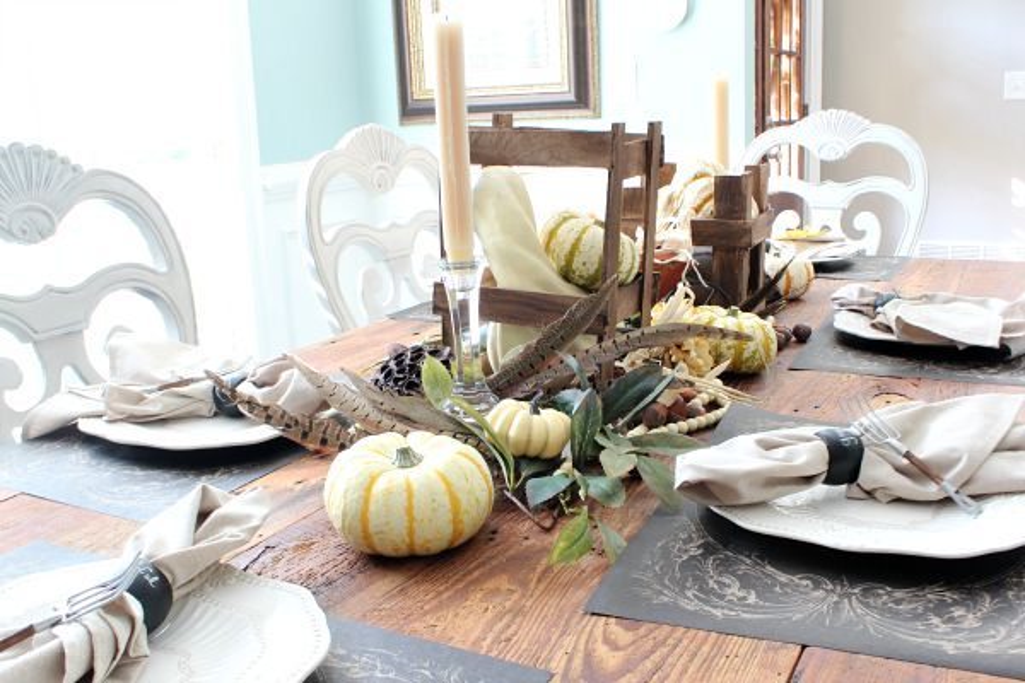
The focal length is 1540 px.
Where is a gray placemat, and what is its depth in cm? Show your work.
Position in the image: (904, 359)
Endpoints: (800, 350), (1024, 371)
Apparent span = √((1024 − 800)² + (371 − 350)²) = 225 px
True span ≈ 29.5 cm
Depth = focal length × true span ÷ apparent span = 1540 × 29.5 ÷ 225 = 201.9 cm
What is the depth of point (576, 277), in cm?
177.0
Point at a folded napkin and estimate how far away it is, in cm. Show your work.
Position in the image: (166, 386)
Endpoints: (26, 417), (299, 376)
Apparent span = √((299 − 26)² + (417 − 376)²) = 276 px
True span ≈ 32.7 cm
Depth = focal length × true span ÷ apparent span = 1540 × 32.7 ÷ 276 = 182.5 cm
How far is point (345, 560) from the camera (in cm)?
144.5
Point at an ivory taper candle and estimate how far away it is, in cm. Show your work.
Position in the image: (453, 139)
Endpoints: (446, 16), (458, 260)
Apparent span = √((458 − 446)² + (260 − 16)²) = 244 px
True span ≈ 25.3 cm
Depth = focal length × true span ÷ apparent span = 1540 × 25.3 ÷ 244 = 159.7 cm
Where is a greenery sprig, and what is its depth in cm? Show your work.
Position in the image: (583, 456)
Endpoints: (429, 398), (672, 480)
Apparent span = √((672 − 429)² + (480 − 398)²) = 256 px
True span ≈ 25.5 cm
Depth = focal length × true span ÷ apparent span = 1540 × 25.5 ÷ 256 = 153.4 cm
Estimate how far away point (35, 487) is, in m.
1.660
